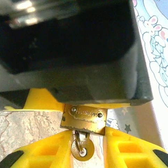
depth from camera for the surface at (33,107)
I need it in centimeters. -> 6.8
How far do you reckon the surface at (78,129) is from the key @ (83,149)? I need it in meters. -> 0.014
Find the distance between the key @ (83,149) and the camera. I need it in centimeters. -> 8.6
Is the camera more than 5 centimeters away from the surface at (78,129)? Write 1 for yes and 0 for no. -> 1
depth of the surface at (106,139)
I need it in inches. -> 2.9
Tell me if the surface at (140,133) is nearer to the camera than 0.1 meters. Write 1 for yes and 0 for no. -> 0
